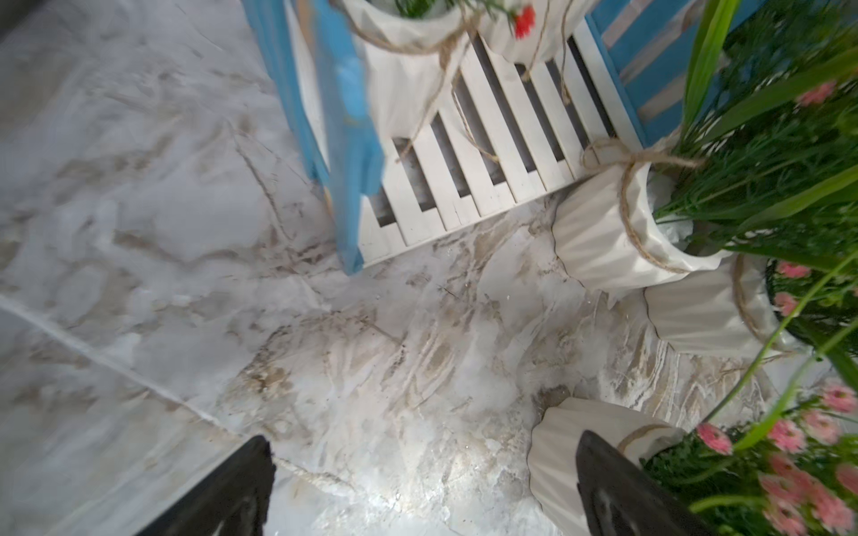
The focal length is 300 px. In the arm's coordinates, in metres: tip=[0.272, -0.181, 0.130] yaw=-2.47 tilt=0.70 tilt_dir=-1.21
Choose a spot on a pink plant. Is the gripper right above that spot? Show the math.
Pink plant: pixel (716, 440)
Spot straight below the gripper: (381, 390)
Offset right in the image ≈ 0.110 m
Offset up in the image ≈ -0.003 m
Image right, in the arm's axes = (cos(yaw), sin(yaw)) = (cos(-2.47), sin(-2.47)) = (-0.783, -0.622)
Image up, in the arm's axes = (-sin(yaw), cos(yaw)) = (0.622, -0.783)
Move = offset right × image right + offset up × image up = 0.110 × (-0.783, -0.622) + (-0.003) × (0.622, -0.783) = (-0.088, -0.066) m
Target = tip + move = (0.272, -0.181) + (-0.088, -0.066) = (0.184, -0.247) m
Distance to move = √((-0.088)² + (-0.066)²) = 0.110 m
Lined up (within 0.02 m)? 0.110 ≥ 0.02, so no
